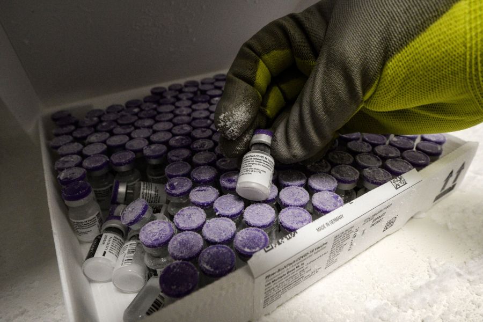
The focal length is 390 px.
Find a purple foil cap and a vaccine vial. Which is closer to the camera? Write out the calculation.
Purple foil cap: at (178, 279), depth ~ 15.3 cm
Vaccine vial: at (256, 168), depth ~ 17.5 cm
Compare the depths: 15.3 < 17.5
Closer to the camera: purple foil cap
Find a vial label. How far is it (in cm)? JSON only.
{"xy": [256, 168], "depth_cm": 17.5}
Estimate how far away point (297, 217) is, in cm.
17.7
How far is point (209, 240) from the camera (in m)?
0.169
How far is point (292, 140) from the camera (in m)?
0.184
